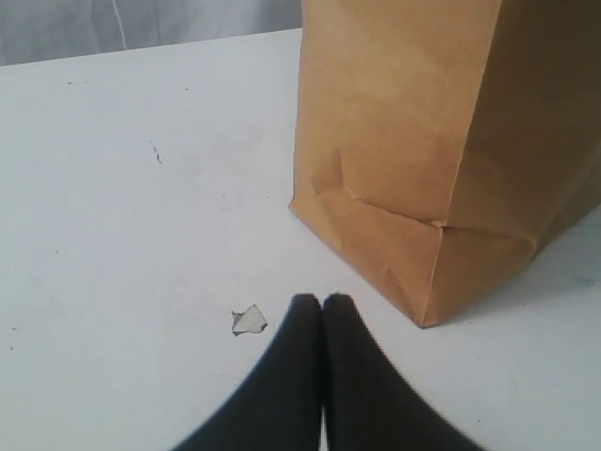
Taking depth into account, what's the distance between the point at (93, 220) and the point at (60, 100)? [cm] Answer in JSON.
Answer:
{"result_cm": 21.2}
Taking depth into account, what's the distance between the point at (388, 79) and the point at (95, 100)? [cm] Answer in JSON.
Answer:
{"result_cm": 37.4}
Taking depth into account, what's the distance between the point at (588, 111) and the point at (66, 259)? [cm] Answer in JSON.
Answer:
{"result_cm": 31.8}
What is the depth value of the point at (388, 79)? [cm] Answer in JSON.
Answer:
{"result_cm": 26.7}
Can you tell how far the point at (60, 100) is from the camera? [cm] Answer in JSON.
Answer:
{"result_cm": 54.0}
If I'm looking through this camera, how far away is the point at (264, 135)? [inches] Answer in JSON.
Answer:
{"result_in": 19.4}
